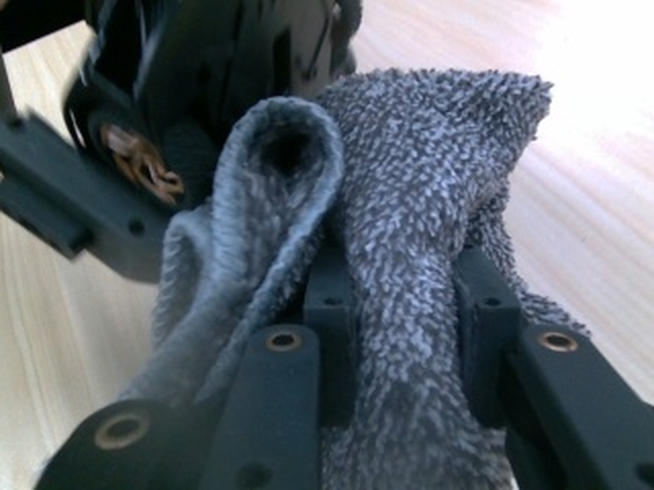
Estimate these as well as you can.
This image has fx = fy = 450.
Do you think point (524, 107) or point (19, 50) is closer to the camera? point (524, 107)
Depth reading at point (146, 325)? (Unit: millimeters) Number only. 233
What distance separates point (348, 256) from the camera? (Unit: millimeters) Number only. 85
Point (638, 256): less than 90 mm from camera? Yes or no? no
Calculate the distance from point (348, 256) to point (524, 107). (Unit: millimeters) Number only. 51
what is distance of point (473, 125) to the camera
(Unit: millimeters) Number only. 93
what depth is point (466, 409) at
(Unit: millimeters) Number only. 73
